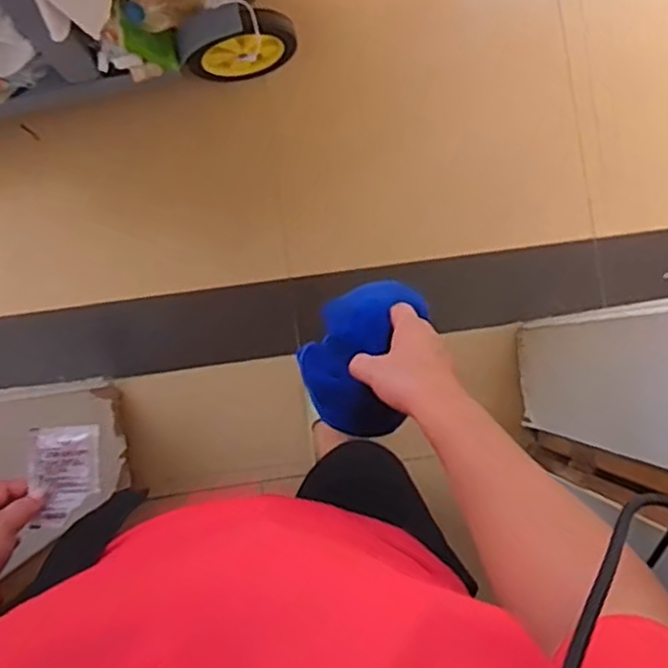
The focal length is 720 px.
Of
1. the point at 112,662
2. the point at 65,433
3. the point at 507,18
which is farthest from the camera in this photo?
the point at 507,18

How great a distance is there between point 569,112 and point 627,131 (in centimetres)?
12.3

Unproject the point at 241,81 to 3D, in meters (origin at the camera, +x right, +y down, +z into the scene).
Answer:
(-0.170, -0.466, 1.322)

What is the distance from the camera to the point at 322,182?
4.849ft

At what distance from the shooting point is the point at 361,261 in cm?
153.3

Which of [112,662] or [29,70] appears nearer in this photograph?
[112,662]

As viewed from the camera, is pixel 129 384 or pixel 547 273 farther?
pixel 547 273

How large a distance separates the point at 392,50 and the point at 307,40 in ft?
0.545

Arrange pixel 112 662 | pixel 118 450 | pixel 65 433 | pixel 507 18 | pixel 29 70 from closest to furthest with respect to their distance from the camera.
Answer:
pixel 112 662
pixel 65 433
pixel 29 70
pixel 118 450
pixel 507 18

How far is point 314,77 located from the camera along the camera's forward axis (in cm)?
137.2

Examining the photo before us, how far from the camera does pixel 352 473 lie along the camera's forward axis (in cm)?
93.0

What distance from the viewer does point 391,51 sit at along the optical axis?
1.370m

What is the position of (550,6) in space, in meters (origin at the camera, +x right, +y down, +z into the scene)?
(0.411, -0.620, 1.357)

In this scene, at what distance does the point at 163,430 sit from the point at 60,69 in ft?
2.037

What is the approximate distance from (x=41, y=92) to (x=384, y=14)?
63.3 cm

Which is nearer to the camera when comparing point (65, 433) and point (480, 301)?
point (65, 433)

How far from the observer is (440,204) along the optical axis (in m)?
1.460

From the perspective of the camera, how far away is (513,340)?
52.19 inches

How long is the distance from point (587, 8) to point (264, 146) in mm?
671

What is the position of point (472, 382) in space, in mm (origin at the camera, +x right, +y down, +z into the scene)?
(262, 92, 1357)

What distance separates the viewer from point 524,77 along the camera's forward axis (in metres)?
1.382

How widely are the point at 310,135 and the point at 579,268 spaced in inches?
23.10

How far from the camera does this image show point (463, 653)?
0.258 m
